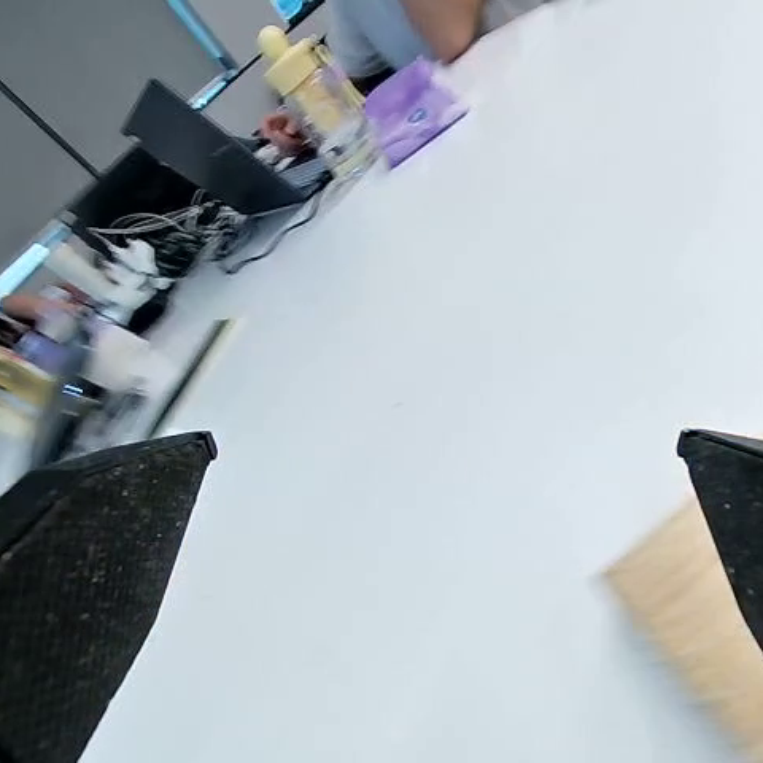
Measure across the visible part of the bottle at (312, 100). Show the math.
Real size ≈ 8.2 cm
Edge pixels: (294, 114), (346, 77)
Size in the image = sqrt((346 - 294)^2 + (114 - 77)^2) = 64 px
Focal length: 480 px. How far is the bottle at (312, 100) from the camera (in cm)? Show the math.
Depth = focal length * real size / size in the image = 480 * 8.2 / 64 = 61.5 cm
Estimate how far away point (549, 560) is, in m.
0.177
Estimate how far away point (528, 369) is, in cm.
24.3
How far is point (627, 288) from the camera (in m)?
0.237
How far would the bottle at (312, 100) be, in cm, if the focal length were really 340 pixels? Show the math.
Depth = focal length * real size / size in the image = 340 * 8.2 / 64 = 43.6 cm
